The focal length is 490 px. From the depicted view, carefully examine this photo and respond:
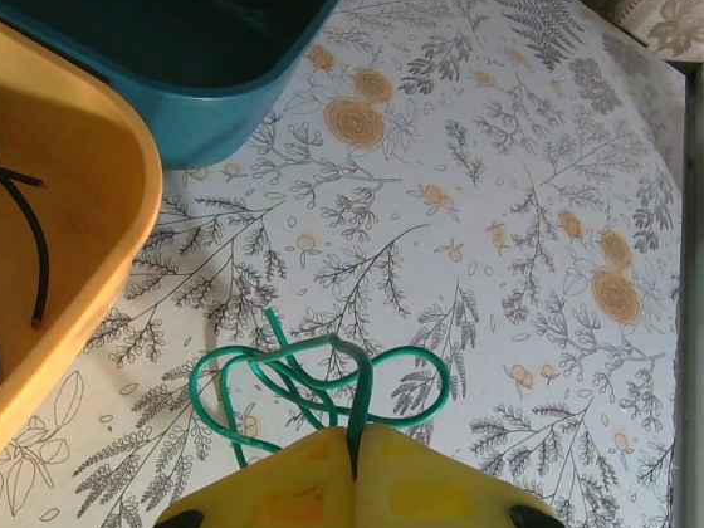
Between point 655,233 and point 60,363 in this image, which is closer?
point 60,363

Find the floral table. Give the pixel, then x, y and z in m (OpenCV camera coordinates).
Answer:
[507, 224], at (0.099, -0.025, 0.312)

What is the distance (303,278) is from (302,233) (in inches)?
1.02

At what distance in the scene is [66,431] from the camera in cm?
17.4

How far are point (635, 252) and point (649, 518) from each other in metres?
0.178

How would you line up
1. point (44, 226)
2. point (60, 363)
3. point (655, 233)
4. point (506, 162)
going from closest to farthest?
point (60, 363) < point (44, 226) < point (506, 162) < point (655, 233)

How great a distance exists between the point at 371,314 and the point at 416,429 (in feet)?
0.191

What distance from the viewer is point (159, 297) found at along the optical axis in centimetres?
21.0

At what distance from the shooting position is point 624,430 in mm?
269

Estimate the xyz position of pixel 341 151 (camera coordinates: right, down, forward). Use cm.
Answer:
(-0.6, -6.6, 28.9)

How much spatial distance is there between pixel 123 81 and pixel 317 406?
0.148 m

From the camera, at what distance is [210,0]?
0.302 metres

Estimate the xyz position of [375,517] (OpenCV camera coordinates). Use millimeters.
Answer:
(3, 32, 61)

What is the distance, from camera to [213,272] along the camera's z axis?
224 mm

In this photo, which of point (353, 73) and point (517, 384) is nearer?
point (517, 384)

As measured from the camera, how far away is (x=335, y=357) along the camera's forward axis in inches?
8.92

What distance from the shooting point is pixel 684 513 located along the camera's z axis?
0.260m

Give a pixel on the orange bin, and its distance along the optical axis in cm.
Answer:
(117, 187), 20.2 cm

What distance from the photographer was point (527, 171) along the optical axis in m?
0.345

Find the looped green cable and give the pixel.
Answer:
[360, 387]
